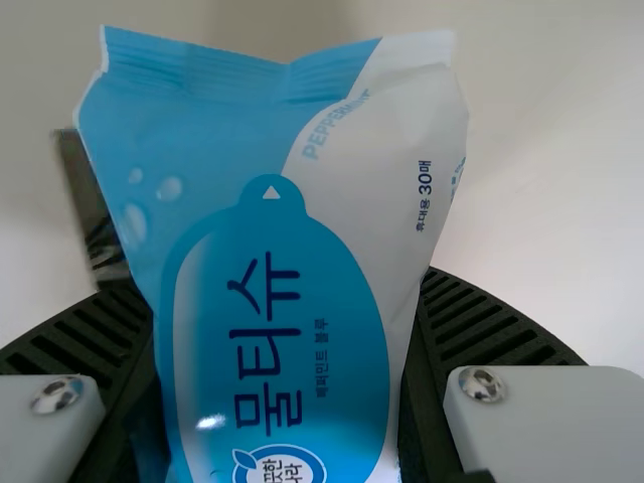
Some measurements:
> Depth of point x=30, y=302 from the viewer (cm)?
About 13.7 cm.
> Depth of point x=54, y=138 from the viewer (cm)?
About 11.9 cm.
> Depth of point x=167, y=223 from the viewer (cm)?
About 7.6 cm.
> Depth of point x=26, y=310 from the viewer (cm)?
About 13.8 cm.
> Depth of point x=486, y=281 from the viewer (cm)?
About 17.6 cm.
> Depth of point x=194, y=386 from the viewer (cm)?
About 7.8 cm.
